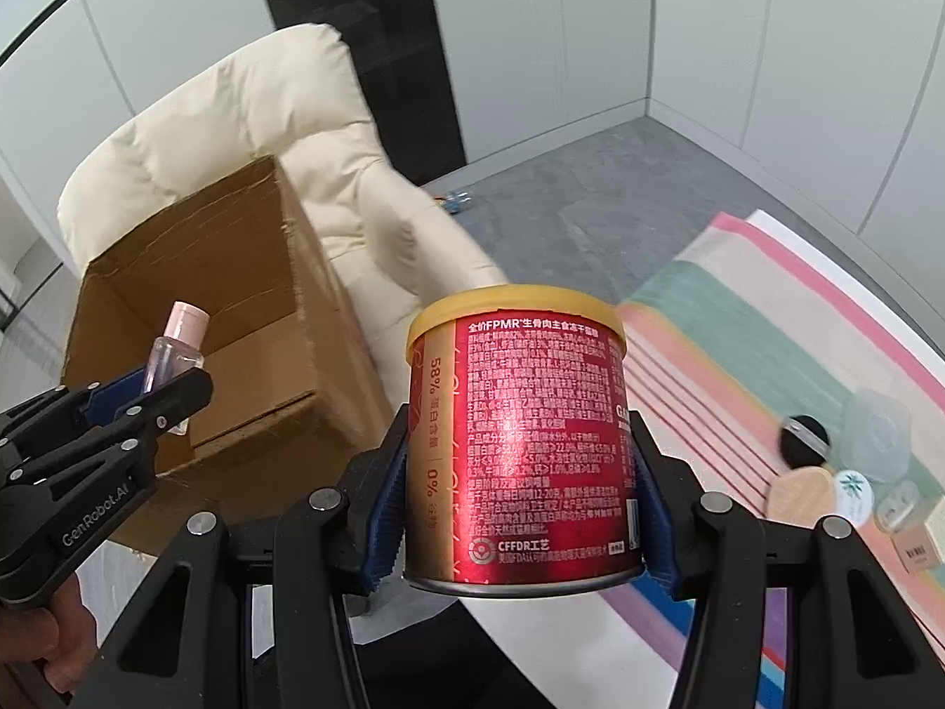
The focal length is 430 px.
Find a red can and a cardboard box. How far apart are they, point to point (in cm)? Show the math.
Red can: pixel (523, 505), depth: about 7.2 cm
Cardboard box: pixel (266, 457), depth: about 20.9 cm
Gap across the image: about 15.3 cm
Depth gap = 20.9 - 7.2 = 13.7 cm
Distance = sqrt(gap across the image^2 + depth gap^2) = sqrt(15.3^2 + 13.7^2) = 20.5 cm
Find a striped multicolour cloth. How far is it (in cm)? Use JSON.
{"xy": [750, 333], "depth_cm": 39.0}
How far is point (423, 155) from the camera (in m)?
1.151
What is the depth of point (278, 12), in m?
0.661
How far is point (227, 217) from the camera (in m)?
0.384
